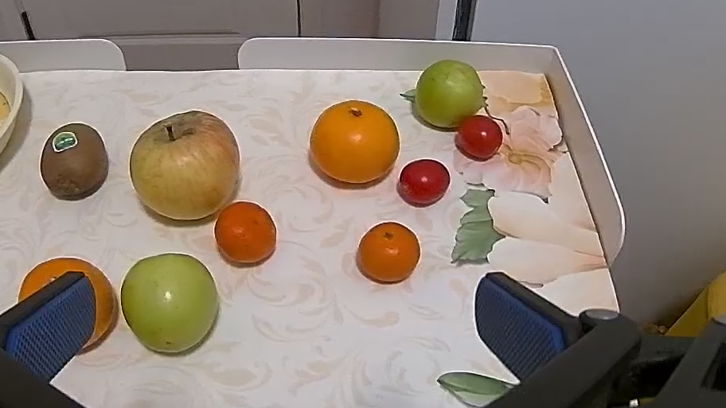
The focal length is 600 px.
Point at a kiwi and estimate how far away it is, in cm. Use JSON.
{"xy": [72, 160], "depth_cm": 40.5}
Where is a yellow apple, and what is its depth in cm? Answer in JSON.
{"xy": [184, 166], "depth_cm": 36.4}
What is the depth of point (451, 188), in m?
0.412
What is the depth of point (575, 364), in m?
0.072
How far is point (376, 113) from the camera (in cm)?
40.6
